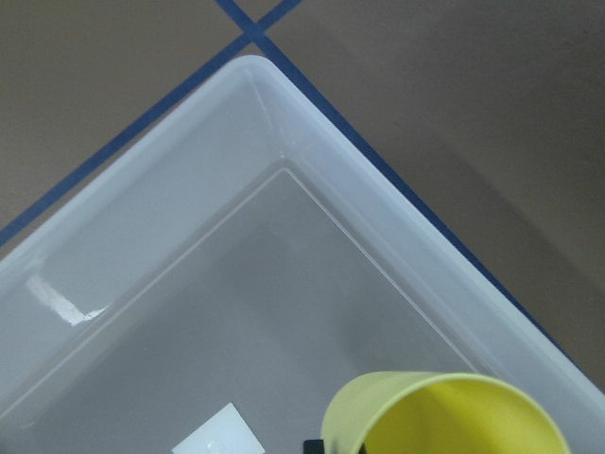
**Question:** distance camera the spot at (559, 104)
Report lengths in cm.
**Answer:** 27.4 centimeters.

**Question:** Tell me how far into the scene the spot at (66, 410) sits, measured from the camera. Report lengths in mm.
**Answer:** 273 millimeters.

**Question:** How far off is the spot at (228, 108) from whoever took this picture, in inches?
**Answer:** 8.3 inches.

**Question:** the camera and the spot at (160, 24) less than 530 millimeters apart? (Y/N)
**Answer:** Y.

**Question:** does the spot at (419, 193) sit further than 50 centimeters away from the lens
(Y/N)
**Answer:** N.

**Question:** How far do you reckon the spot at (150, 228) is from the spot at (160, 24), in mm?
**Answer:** 165 millimeters.

